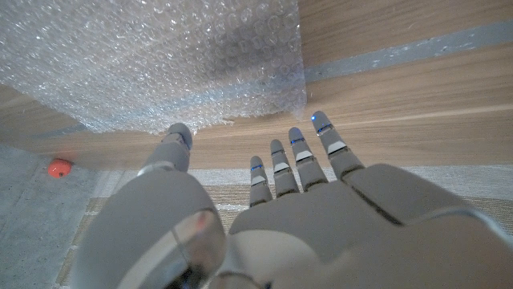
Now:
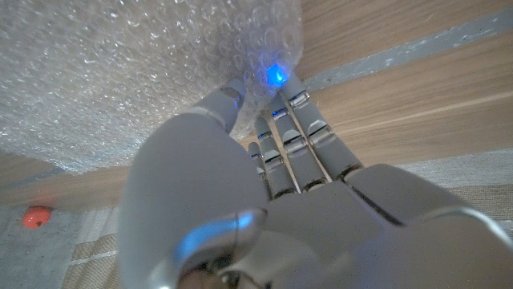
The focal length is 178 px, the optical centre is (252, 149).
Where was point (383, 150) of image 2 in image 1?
[375, 149]
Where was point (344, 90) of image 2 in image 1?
[335, 85]
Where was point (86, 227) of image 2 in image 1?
[101, 185]
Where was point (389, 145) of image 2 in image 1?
[380, 145]
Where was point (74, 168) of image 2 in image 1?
[95, 126]
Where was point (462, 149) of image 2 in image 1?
[454, 159]
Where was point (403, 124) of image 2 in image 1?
[393, 125]
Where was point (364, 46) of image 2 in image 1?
[351, 46]
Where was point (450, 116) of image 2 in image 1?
[438, 123]
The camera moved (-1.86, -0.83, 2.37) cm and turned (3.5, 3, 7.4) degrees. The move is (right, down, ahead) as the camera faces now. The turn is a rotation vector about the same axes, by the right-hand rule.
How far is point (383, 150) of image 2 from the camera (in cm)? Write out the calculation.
Match in image 1: (375, 149)
Lens distortion: small
With the camera's turn undone = (375, 149) rotated by (-3.5, -3, -7.4) degrees = (361, 145)
Disparity in x = 361 − 383 = -22 px
Pixels from centre = 361 − 252 = 109 px
Depth = (focal length × move right − pixels from centre × move ahead) ÷ disparity = (178 × (-1.86) − 109 × 2.37) ÷ (-22) = (-331.08 − 258.33) ÷ (-22) = -589.41 ÷ (-22) = 26.8 cm
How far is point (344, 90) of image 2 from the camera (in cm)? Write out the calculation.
Match in image 1: (335, 85)
Lens distortion: small
With the camera's turn undone = (335, 85) rotated by (-3.5, -3, -7.4) degrees = (315, 89)
Disparity in x = 315 − 344 = -29 px
Pixels from centre = 315 − 252 = 63 px
Depth = (focal length × move right − pixels from centre × move ahead) ÷ disparity = (178 × (-1.86) − 63 × 2.37) ÷ (-29) = (-331.08 − 149.31) ÷ (-29) = -480.39 ÷ (-29) = 16.6 cm
